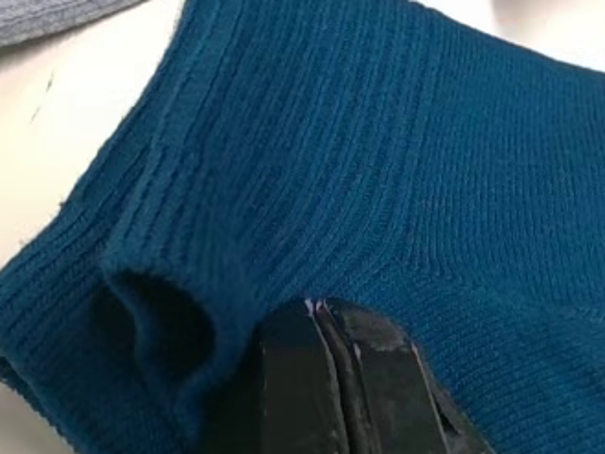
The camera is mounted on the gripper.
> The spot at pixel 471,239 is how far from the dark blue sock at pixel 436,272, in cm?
0.9 cm
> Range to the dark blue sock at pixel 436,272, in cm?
10.6 cm
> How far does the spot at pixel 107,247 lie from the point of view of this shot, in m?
0.075 m
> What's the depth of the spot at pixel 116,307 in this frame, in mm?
76 mm
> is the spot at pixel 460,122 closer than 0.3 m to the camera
yes
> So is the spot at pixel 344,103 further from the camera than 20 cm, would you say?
no
